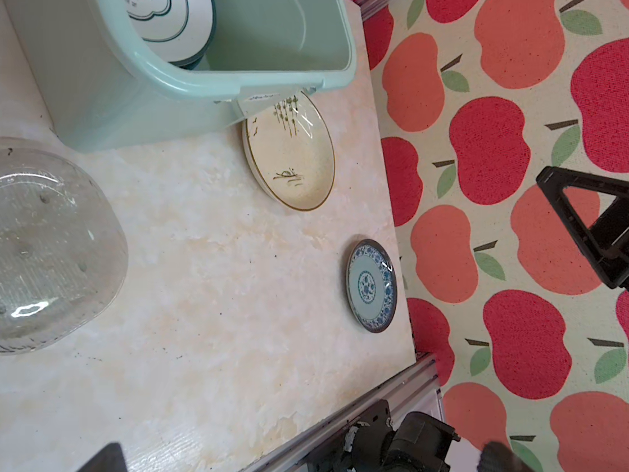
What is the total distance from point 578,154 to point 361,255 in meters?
0.38

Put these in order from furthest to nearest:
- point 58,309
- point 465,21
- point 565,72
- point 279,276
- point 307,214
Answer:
point 465,21, point 565,72, point 307,214, point 279,276, point 58,309

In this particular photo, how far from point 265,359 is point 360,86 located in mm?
536

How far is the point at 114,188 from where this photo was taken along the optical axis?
14.69 inches

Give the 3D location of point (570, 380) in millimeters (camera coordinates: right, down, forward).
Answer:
(437, 232, 654)

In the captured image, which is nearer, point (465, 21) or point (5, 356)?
point (5, 356)

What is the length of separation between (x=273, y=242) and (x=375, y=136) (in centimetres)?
37.4

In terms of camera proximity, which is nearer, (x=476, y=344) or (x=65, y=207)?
(x=65, y=207)

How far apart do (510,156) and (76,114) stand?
2.211 feet

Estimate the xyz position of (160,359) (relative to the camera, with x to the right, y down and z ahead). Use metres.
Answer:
(-0.157, 0.118, 0.376)

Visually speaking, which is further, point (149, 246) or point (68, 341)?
point (149, 246)

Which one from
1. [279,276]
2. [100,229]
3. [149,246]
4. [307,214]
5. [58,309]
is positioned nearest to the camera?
[58,309]

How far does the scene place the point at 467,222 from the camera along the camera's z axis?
748 mm

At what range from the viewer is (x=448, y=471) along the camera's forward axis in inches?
17.82

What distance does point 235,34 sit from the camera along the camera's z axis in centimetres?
44.4

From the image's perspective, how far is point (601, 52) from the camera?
0.60 metres

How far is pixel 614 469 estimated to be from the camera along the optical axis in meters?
0.62

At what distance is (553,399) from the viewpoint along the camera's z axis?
2.208 feet

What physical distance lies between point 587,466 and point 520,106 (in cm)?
59.1

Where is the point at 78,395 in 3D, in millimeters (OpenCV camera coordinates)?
(-205, 130, 318)

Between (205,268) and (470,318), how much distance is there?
0.56 m

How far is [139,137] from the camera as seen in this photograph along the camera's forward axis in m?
0.37

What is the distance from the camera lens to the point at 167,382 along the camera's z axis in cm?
37.7
